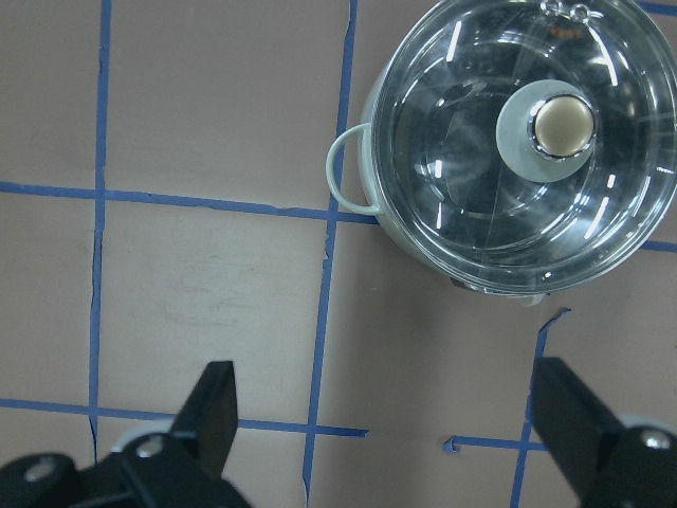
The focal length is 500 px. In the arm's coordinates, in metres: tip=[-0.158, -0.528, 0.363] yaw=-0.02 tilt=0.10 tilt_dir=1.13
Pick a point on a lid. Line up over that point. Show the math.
Lid: pixel (525, 142)
Where the gripper would land: (352, 249)
Offset right in the picture ~ 0.110 m
Offset up in the picture ~ 0.090 m
Picture right, in the arm's axes = (cos(yaw), sin(yaw)) = (cos(-0.02), sin(-0.02)) = (1.000, -0.020)
Picture up, in the arm's axes = (-sin(yaw), cos(yaw)) = (0.020, 1.000)
Move = offset right * picture right + offset up * picture up = 0.110 * (1.000, -0.020) + 0.090 * (0.020, 1.000) = (0.112, 0.088) m
Target = tip + move = (-0.158, -0.528) + (0.112, 0.088) = (-0.046, -0.440) m
Length of the move = sqrt(0.112**2 + 0.088**2) = 0.142 m
Lined up to begin with (within 0.02 m)? 0.142 >= 0.02, so no
